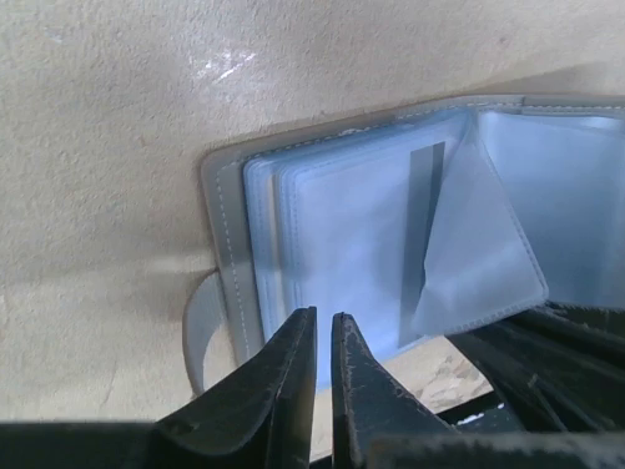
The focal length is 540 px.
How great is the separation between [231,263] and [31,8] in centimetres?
8.4

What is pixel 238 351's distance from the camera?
191 millimetres

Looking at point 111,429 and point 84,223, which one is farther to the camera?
point 84,223

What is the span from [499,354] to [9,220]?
0.135m

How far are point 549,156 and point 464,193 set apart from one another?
29 millimetres

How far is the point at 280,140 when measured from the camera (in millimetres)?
149

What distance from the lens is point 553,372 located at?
13.9 centimetres

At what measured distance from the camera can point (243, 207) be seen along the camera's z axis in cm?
15.6

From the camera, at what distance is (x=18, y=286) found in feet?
0.472

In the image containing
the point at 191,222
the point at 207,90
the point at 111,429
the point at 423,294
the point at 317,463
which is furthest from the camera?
the point at 317,463

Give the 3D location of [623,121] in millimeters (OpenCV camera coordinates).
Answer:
(97, -35, 159)

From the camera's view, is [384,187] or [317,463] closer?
[384,187]

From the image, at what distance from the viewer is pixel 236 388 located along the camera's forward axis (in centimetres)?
9.1

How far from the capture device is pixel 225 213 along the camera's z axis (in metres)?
0.155

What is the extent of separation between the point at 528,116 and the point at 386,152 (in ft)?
0.156

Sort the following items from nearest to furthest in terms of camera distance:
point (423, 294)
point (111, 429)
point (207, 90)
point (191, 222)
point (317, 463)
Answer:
1. point (111, 429)
2. point (207, 90)
3. point (191, 222)
4. point (423, 294)
5. point (317, 463)

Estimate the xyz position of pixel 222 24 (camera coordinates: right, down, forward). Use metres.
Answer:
(-0.020, -0.048, 0.125)

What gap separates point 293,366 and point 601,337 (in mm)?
84

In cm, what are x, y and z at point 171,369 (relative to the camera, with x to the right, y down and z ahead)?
(-4.7, 4.6, 18.6)

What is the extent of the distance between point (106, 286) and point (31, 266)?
0.065ft

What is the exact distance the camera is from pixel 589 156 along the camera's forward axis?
0.164 m

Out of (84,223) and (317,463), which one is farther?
(317,463)

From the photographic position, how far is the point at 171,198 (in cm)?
14.6
